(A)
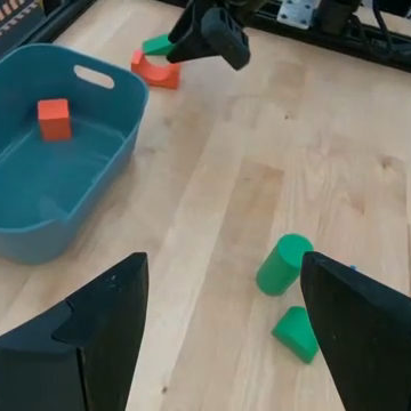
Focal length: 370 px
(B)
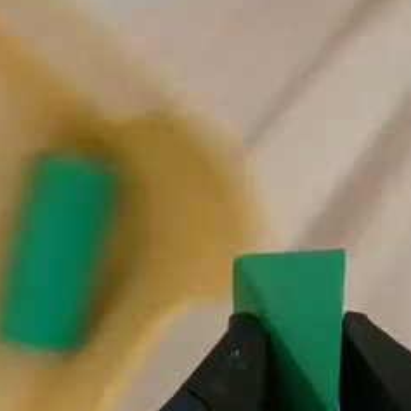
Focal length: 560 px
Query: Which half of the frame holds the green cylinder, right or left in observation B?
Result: Left
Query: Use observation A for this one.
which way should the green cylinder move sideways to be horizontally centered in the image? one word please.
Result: Left
